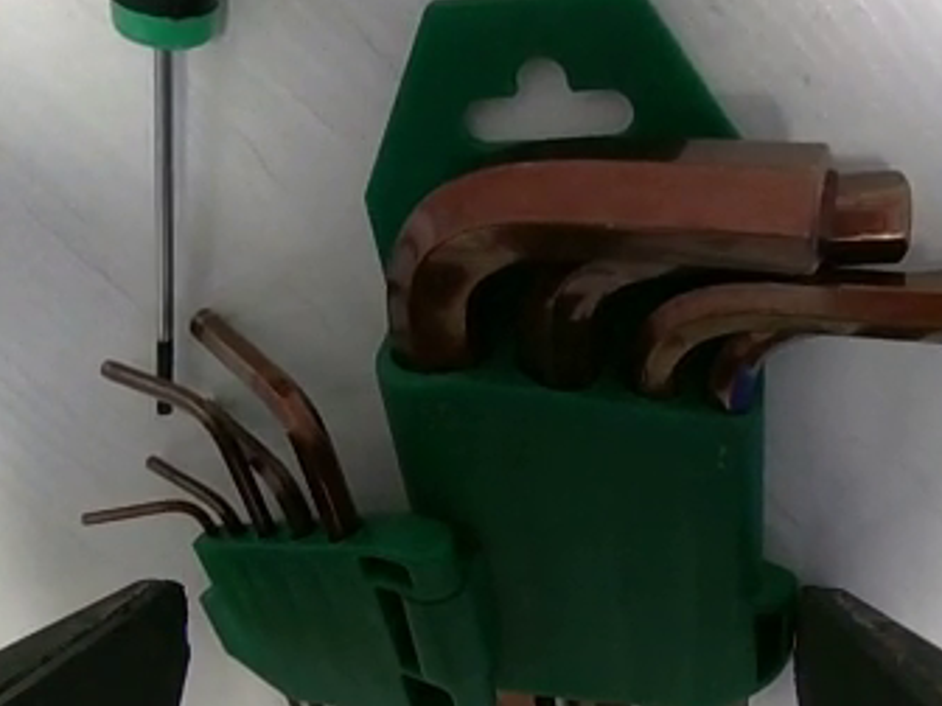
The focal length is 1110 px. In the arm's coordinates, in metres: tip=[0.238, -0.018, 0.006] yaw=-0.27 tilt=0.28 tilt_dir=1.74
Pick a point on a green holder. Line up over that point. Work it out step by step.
Green holder: pixel (576, 550)
Where the gripper would land: (486, 610)
Gap right in the image ≈ 0.013 m
Gap up in the image ≈ 0.020 m
Image right, in the arm's axes = (cos(yaw), sin(yaw)) = (cos(-0.27), sin(-0.27)) = (0.964, -0.267)
Image up, in the arm's axes = (-sin(yaw), cos(yaw)) = (0.267, 0.964)
Move = gap right × image right + gap up × image up = 0.013 × (0.964, -0.267) + 0.020 × (0.267, 0.964) = (0.018, 0.016) m
New position = tip + move = (0.238, -0.018) + (0.018, 0.016) = (0.256, -0.002) m
Length of the move = √(0.018² + 0.016²) = 0.024 m
Lined up before moving (within 0.02 m)? 0.024 ≥ 0.02, so no
